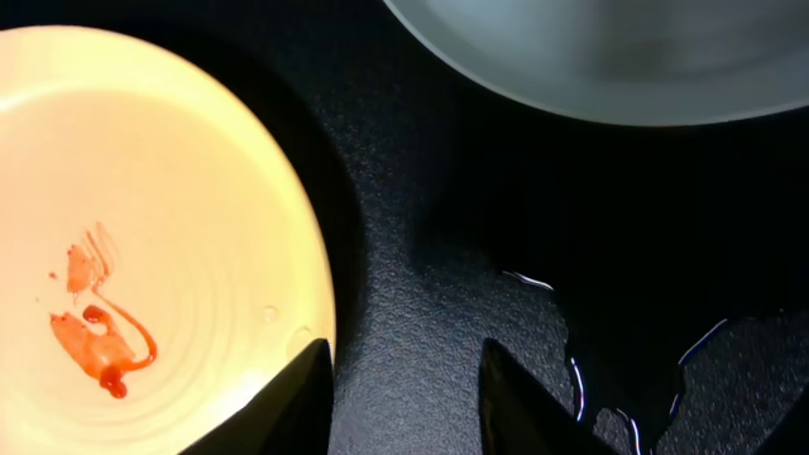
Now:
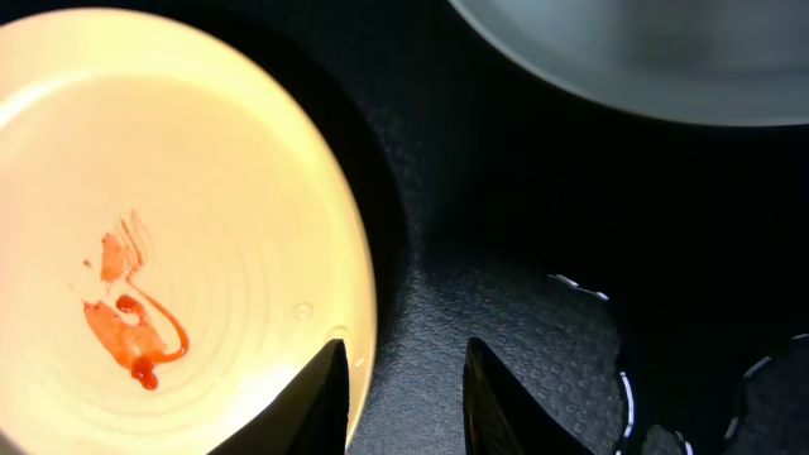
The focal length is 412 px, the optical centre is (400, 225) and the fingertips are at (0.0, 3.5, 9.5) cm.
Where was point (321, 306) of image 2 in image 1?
[286, 309]
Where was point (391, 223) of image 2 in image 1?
[351, 225]
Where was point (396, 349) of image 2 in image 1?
[360, 348]
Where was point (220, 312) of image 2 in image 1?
[188, 319]
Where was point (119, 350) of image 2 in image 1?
[87, 361]
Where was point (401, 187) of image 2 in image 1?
[358, 190]
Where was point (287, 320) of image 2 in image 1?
[254, 324]
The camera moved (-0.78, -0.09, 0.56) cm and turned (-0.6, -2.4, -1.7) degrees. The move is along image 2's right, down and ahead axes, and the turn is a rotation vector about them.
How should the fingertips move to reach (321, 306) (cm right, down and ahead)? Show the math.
In image 1: (286, 309)
Lens distortion: small
Corrected for the turn = (286, 309) rotated by (0.6, 2.4, 1.7) degrees = (302, 301)
Parallax in x = 302 - 321 = -19 px
Pixels from centre = 302 - 400 = -98 px
Depth = (focal length * move right - pixels from centre * move ahead) / parallax = (412 * (-0.78) - (-98) * 0.56) / (-19) = (-321.36 - (-54.88)) / (-19) = -266.48 / (-19) = 14.0 cm
Right of the camera = (x - centre x) * depth / focal length = (321 - 400) * 14.0 / 412 = -2.7 cm
Down from the camera = (y - centre y) * depth / focal length = (306 - 225) * 14.0 / 412 = 2.8 cm
From the fingertips = (right, down, depth) - fingertips = (-2.7, 2.8, 14.0) - (0.0, 3.5, 9.5) = (-2.7, -0.7, 4.5) cm
Is that point where the fingertips would close? no
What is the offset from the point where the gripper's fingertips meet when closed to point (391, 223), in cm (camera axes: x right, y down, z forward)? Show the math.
In image 1: (351, 225)
Lens distortion: small
Corrected for the turn = (351, 225) rotated by (0.6, 2.4, 1.7) degrees = (369, 220)
Parallax in x = 369 - 391 = -22 px
Pixels from centre = 369 - 400 = -31 px
Depth = (focal length * move right - pixels from centre * move ahead) / parallax = (412 * (-0.78) - (-31) * 0.56) / (-22) = (-321.36 - (-17.36)) / (-22) = -304 / (-22) = 13.8 cm
Right of the camera = (x - centre x) * depth / focal length = (391 - 400) * 13.8 / 412 = -0.3 cm
Down from the camera = (y - centre y) * depth / focal length = (223 - 225) * 13.8 / 412 = -0.1 cm
From the fingertips = (right, down, depth) - fingertips = (-0.3, -0.1, 13.8) - (0.0, 3.5, 9.5) = (-0.3, -3.6, 4.3) cm
Is that point where the fingertips would close? no
